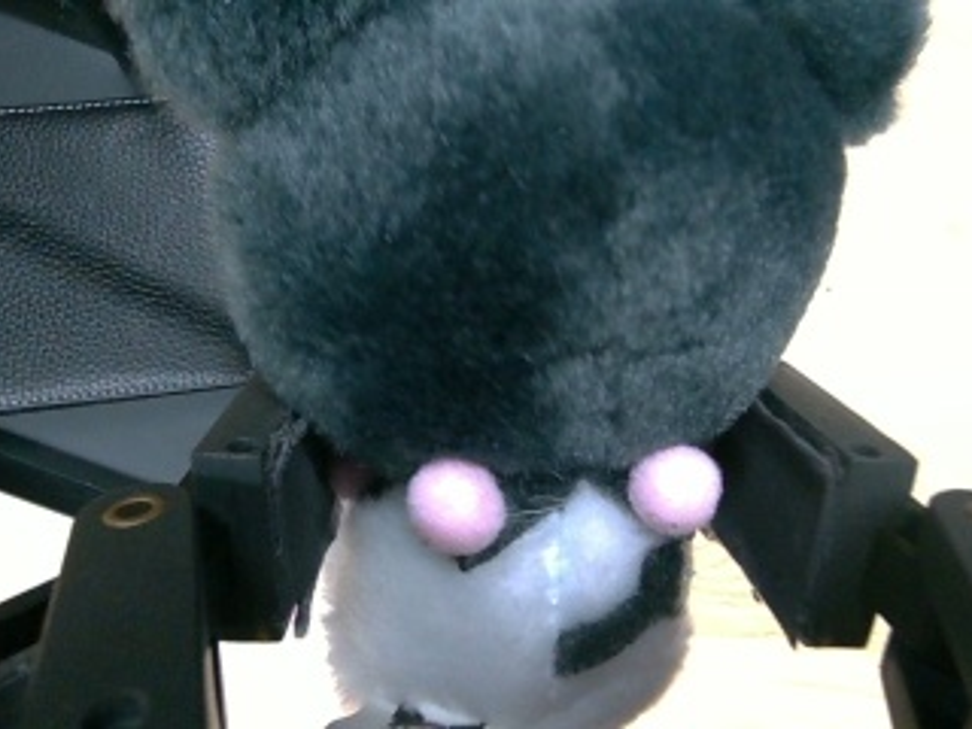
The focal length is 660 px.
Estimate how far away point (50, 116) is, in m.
0.21
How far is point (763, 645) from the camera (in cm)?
22.4
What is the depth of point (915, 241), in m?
0.24
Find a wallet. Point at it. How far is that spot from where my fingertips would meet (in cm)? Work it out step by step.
Where the fingertips would meet: at (515, 402), depth: about 11.2 cm
Wallet: at (50, 284), depth: about 20.3 cm
Forward = object depth - fingertip depth = 20.3 - 11.2 = 9.1 cm
Right of the fingertips: about -13.7 cm
Down from the fingertips: about -3.1 cm
Straight-line distance = sqrt(forward^2 + right^2 + down^2) = sqrt(9.1^2 + (-13.7)^2 + (-3.1)^2) = 16.7 cm
